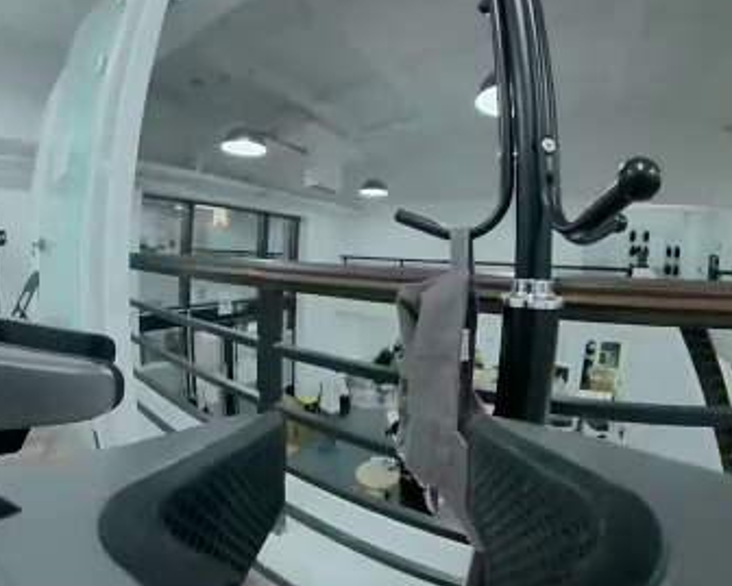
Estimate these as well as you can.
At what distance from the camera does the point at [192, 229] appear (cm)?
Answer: 452.9 cm
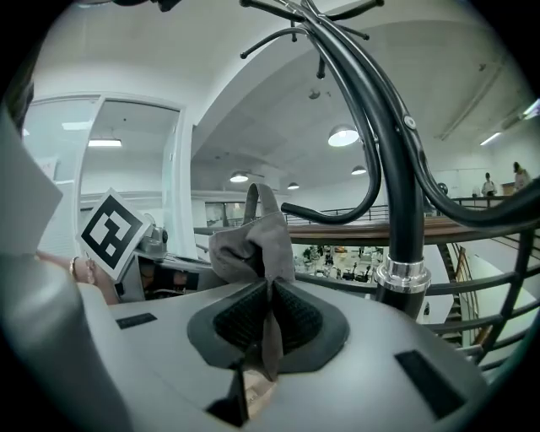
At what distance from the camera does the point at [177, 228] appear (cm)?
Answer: 101.7 cm
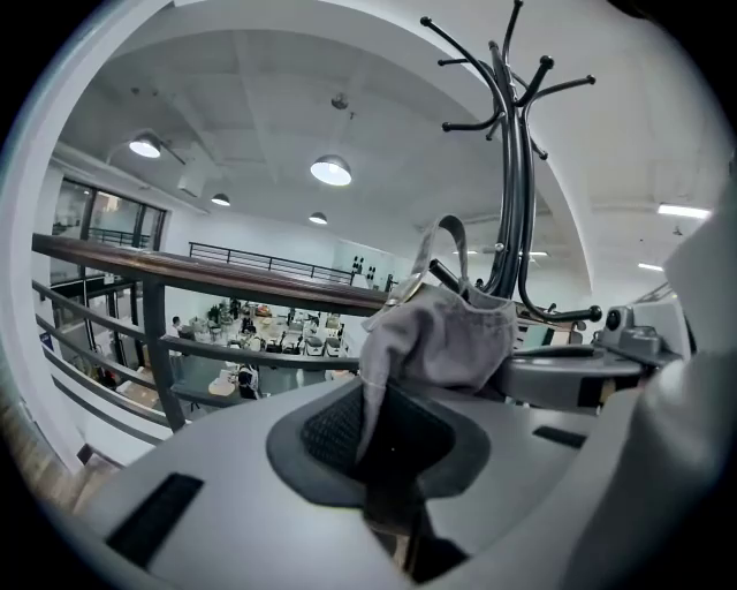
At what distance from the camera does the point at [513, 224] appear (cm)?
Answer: 18.3 cm
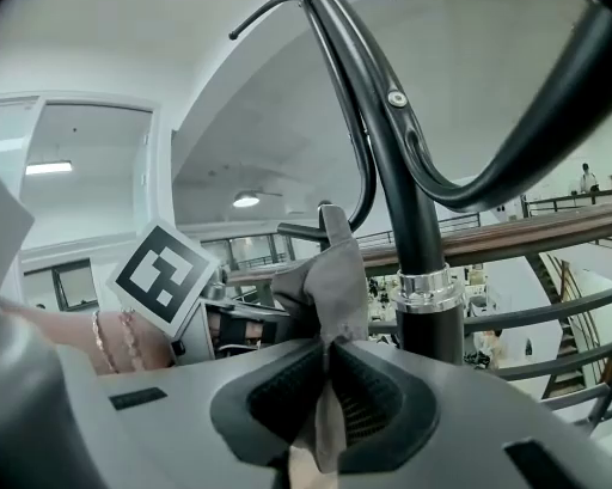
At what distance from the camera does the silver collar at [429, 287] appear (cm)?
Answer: 9.5 cm
